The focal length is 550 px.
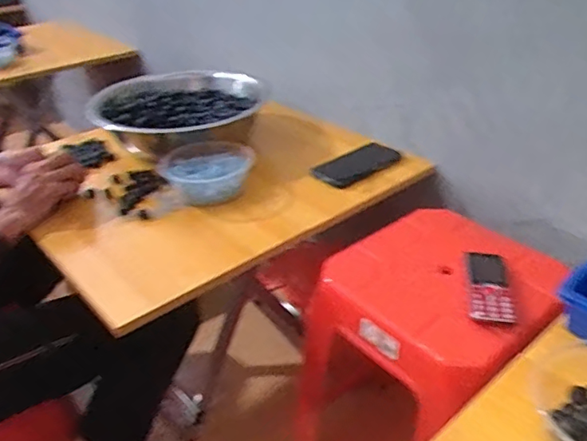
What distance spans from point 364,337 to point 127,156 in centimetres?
63.4

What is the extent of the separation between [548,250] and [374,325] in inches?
12.95

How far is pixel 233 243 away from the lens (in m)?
0.935

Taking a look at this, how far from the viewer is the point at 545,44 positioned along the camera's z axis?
29.78 inches

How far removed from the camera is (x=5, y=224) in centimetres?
87.6

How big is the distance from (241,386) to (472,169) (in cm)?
70.5

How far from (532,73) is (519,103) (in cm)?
4.7

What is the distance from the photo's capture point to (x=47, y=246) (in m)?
0.870

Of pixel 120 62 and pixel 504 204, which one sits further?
pixel 120 62

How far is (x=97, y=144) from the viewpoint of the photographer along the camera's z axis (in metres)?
1.206

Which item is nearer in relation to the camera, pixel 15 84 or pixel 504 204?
pixel 504 204

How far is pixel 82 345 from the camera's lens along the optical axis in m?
0.834

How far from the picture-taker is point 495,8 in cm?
78.4

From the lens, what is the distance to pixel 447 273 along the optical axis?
756 mm

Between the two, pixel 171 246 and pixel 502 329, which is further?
pixel 171 246

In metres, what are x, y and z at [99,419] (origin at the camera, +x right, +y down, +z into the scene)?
(-0.313, 0.320, 0.907)

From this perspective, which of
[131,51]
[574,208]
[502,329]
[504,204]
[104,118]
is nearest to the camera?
[502,329]

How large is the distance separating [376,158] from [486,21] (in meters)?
0.316

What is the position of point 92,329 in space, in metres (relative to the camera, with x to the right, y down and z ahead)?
(-0.298, 0.161, 0.832)

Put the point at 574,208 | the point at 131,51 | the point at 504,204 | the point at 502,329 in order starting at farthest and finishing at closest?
1. the point at 131,51
2. the point at 504,204
3. the point at 574,208
4. the point at 502,329

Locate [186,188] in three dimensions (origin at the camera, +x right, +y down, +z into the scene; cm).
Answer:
(-17.2, -5.1, 89.8)

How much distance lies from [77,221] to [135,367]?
0.834 feet

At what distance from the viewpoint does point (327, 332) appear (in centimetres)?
79.7
